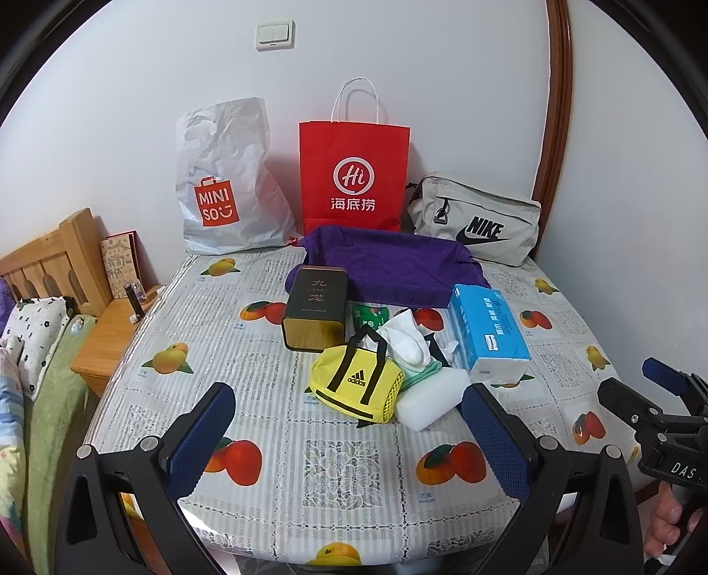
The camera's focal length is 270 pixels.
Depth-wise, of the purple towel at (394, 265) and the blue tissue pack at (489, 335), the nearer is the blue tissue pack.
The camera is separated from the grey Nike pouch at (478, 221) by 0.560 metres.
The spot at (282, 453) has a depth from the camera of 0.254 metres.
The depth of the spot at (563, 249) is 0.629 metres.
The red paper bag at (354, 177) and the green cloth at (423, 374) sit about 0.426 metres from each other.
